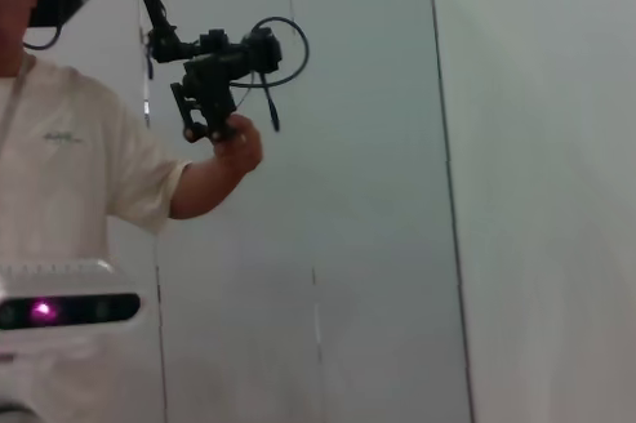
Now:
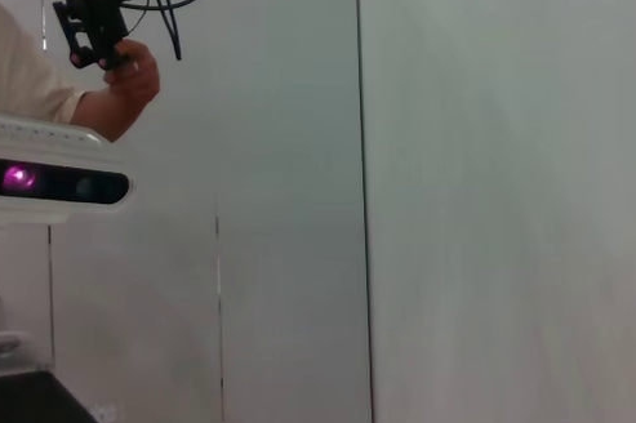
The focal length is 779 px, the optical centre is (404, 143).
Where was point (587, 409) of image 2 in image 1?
out of view
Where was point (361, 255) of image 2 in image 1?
[454, 299]
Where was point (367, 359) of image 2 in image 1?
[465, 403]
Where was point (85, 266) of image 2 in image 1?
[193, 319]
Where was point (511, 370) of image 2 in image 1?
[611, 418]
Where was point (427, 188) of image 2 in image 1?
[515, 232]
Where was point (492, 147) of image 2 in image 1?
[577, 191]
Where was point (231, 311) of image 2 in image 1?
[330, 359]
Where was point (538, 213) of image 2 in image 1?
[628, 257]
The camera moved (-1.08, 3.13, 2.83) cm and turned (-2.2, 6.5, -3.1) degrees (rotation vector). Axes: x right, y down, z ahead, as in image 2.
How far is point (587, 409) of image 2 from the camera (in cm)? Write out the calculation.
Match in image 1: out of view, so can't triangulate
Estimated depth ≈ 96.9 cm
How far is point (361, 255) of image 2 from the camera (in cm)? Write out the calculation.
Match in image 1: (454, 299)
Lens distortion: small
Without the rotation = (454, 299) rotated by (2.2, -6.5, 3.1) degrees = (358, 268)
Shift in y = 268 − 255 = 13 px
Pixels from centre = 268 − 143 = 125 px
Depth = (focal length × move down − pixels from centre × move ahead) ÷ shift = (779 × 3.13 − 125 × 2.83) ÷ 13 = (2438.27 − 353.75) ÷ 13 = 2084.52 ÷ 13 = 160.3 cm
